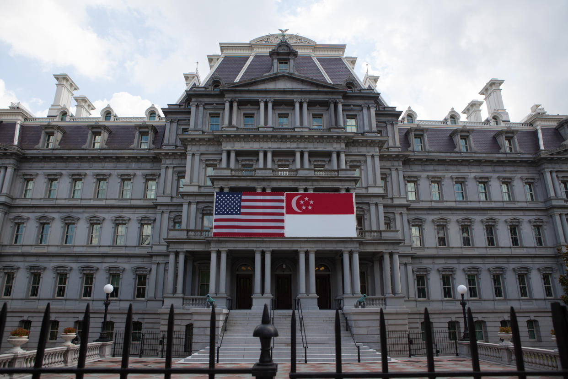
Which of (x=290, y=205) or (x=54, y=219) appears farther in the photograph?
(x=54, y=219)

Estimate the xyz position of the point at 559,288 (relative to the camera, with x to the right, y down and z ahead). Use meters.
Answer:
(24.68, 8.87, 34.28)

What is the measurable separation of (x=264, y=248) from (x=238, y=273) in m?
5.50

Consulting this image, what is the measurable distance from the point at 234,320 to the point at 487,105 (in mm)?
41295

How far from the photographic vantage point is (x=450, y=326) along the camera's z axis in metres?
32.3

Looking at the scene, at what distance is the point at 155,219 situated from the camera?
3469 centimetres

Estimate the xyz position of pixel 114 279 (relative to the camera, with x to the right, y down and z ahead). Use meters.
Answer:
(-14.97, 7.92, 33.72)

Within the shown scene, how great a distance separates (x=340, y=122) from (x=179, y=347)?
21532 mm

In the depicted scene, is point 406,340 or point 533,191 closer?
point 406,340

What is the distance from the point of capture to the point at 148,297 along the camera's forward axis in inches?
1268

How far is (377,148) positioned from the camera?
34031mm

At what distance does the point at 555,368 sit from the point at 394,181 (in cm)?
2255

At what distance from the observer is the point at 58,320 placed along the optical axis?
32.0 metres

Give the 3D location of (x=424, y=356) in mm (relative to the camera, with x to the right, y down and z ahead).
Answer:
(8617, 10242, 23453)

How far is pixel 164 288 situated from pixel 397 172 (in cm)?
2318

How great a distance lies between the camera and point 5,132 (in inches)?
1516

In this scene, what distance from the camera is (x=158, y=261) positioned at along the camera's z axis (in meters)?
33.0

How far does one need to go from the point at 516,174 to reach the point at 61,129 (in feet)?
149

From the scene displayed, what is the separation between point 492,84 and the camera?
46.7 metres

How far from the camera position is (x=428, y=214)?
35.9 meters
